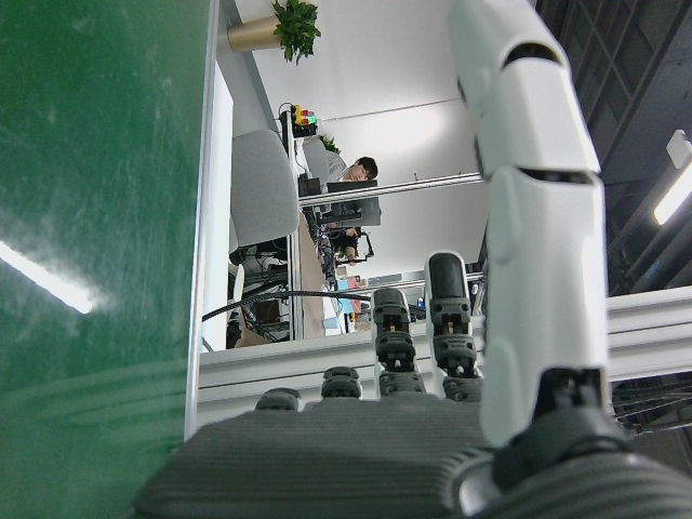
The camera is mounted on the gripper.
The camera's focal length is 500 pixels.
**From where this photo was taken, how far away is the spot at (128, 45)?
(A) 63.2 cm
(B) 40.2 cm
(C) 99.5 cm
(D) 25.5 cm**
(D)

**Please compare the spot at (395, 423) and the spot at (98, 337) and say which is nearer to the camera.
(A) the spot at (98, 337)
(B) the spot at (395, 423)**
(B)

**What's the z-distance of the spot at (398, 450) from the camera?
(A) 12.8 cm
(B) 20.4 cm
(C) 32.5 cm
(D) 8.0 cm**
(D)

